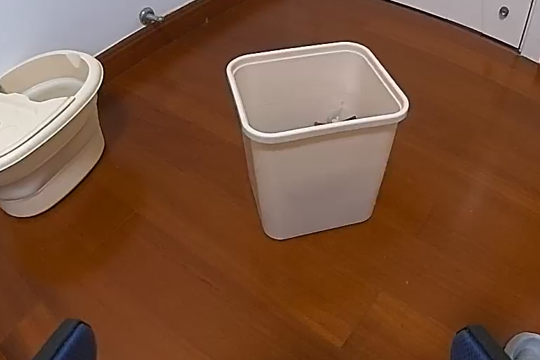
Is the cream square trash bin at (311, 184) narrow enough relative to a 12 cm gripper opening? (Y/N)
N
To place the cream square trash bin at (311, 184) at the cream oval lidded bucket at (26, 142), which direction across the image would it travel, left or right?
left
